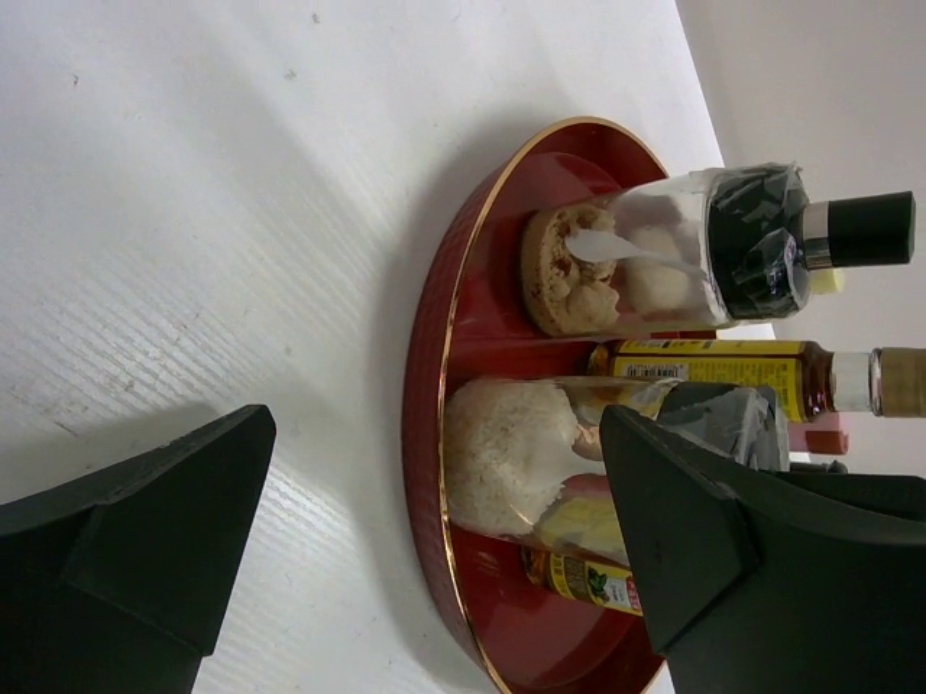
State the lateral offset of the tan cap at x=902, y=365 with respect to the gripper tips. I need it in inches. Use signs: + is right.
7.2
How much does the wrist need to advance for the fingertips to be even with the tan cap at x=902, y=365? I need it in inches.
2.2
Fingertips: closer than 10in to the red tray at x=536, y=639? Reply YES or NO.
YES
